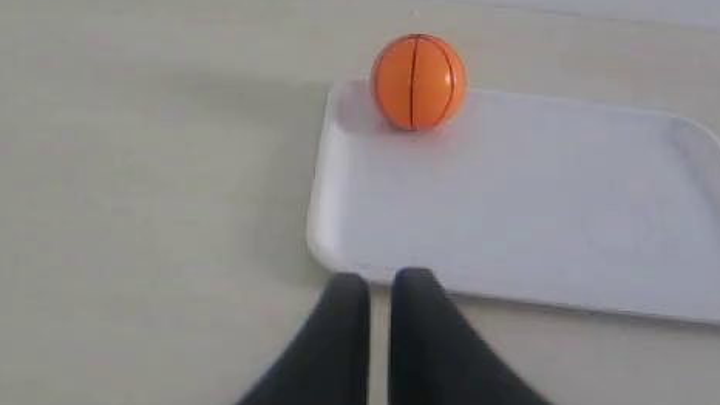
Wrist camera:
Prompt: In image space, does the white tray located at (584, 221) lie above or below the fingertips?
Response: Above.

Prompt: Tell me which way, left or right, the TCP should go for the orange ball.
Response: Right.

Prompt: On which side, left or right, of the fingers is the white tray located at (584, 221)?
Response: Right.

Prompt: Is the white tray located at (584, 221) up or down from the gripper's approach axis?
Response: Down.

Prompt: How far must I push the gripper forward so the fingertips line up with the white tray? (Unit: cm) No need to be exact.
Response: Roughly 29 cm.

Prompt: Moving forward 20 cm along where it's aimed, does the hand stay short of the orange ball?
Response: Yep.

